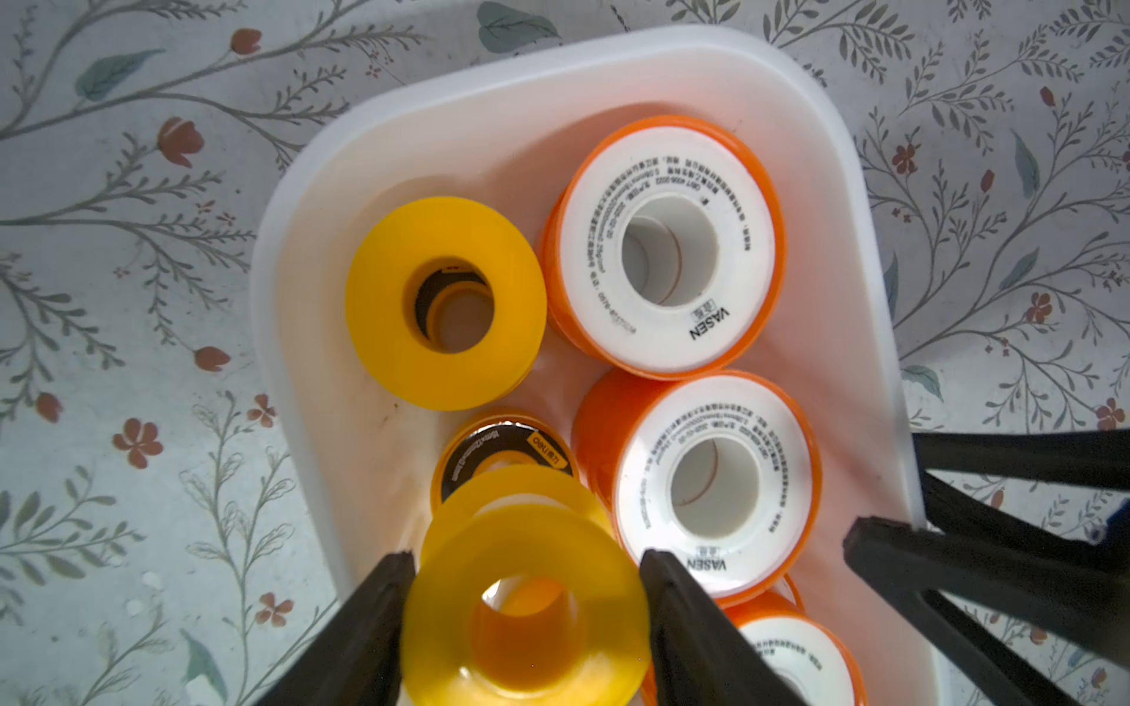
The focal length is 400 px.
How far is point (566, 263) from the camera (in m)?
0.113
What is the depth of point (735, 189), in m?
0.118
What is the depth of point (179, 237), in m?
0.147
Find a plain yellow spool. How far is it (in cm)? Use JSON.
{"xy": [437, 233], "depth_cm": 11.3}
